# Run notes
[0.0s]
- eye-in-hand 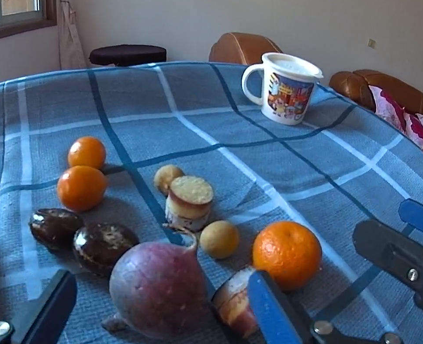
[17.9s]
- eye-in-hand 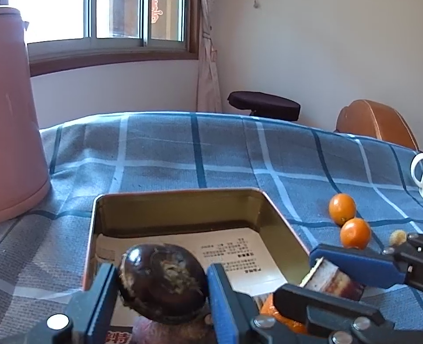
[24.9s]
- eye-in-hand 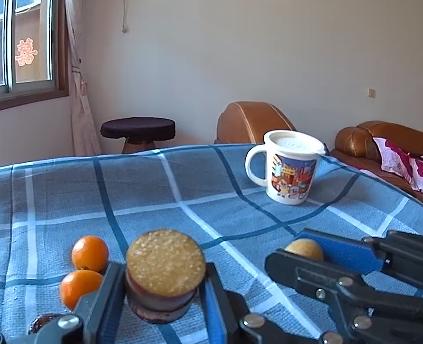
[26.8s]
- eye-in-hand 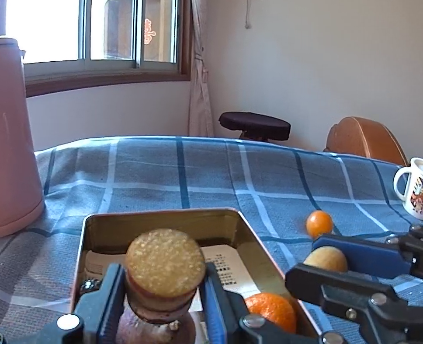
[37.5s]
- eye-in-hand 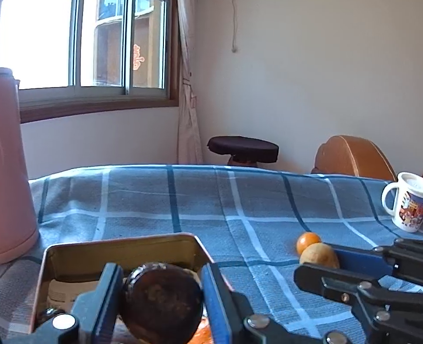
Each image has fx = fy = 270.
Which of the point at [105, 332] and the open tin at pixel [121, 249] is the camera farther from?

Of the pair the point at [105, 332] and the open tin at pixel [121, 249], the one farther out is the open tin at pixel [121, 249].

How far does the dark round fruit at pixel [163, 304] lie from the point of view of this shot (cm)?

From the lens, the dark round fruit at pixel [163, 304] is about 9.8 centimetres away.

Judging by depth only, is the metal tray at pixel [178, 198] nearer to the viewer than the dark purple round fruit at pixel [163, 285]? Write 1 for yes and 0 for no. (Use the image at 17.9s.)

0

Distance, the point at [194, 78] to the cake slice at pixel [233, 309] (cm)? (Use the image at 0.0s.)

A string stretched from the point at [194, 78] to the cake slice at pixel [233, 309] would measure 36.9 centimetres.

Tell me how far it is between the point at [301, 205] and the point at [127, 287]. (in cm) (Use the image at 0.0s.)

Measured in 3D, the distance from the point at [301, 205] to the point at [127, 287] is 18.4 centimetres.

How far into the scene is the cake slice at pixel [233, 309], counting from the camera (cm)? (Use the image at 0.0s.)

Along the camera's viewing axis, the cake slice at pixel [233, 309] is 12.5 centimetres out.

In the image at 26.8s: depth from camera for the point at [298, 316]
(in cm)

The camera is separated from the point at [298, 316] by 15.6 centimetres.

